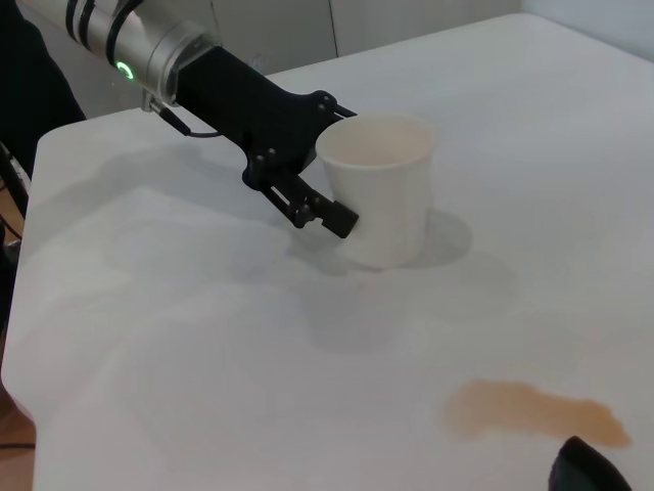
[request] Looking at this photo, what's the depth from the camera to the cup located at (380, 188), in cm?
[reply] It's 35 centimetres away.
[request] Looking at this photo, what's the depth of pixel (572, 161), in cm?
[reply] It's 48 centimetres away.
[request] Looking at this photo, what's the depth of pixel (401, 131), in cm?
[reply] It's 38 centimetres away.
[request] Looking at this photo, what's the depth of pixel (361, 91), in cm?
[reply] It's 64 centimetres away.
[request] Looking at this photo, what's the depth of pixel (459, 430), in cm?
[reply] It's 30 centimetres away.
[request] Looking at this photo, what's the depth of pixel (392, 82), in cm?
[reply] It's 65 centimetres away.
